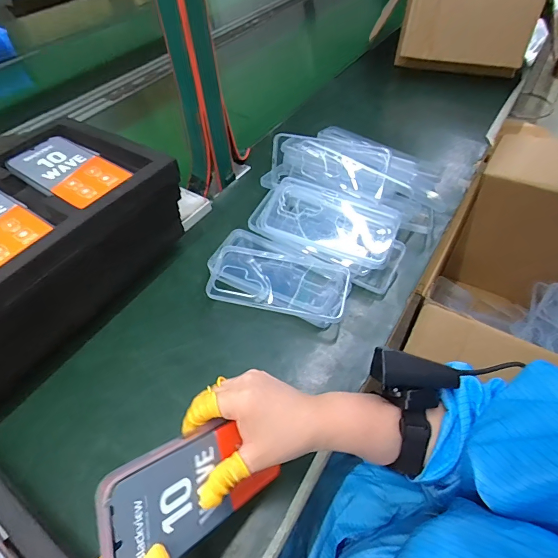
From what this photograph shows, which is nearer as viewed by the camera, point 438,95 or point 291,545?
point 291,545

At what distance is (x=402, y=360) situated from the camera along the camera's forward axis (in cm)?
31.8

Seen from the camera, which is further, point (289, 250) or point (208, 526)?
point (289, 250)

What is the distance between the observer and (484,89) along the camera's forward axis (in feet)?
2.69

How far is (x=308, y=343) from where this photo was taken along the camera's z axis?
441 mm

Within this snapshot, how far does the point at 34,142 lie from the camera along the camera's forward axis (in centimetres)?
48.8

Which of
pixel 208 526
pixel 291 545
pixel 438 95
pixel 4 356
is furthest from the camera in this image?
pixel 438 95

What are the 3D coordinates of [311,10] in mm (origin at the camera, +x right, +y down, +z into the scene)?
(171, -1434, 1963)

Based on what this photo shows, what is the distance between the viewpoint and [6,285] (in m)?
0.33

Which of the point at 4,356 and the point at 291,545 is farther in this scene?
the point at 291,545

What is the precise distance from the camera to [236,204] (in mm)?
601

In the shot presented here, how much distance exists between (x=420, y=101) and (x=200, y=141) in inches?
24.52

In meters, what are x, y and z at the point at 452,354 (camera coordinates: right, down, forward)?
(0.274, 0.119, 0.578)

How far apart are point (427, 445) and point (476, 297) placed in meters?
0.72

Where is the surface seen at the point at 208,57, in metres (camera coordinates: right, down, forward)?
(-0.092, -0.292, 0.484)

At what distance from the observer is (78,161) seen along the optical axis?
456mm

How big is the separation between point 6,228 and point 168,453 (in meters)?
0.30

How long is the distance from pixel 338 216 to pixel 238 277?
170 millimetres

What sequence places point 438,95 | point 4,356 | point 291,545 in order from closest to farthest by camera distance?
point 4,356, point 291,545, point 438,95

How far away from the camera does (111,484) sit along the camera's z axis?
8.73 inches

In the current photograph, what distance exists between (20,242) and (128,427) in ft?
0.72

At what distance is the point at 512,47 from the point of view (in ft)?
2.53

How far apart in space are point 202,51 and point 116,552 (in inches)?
20.58
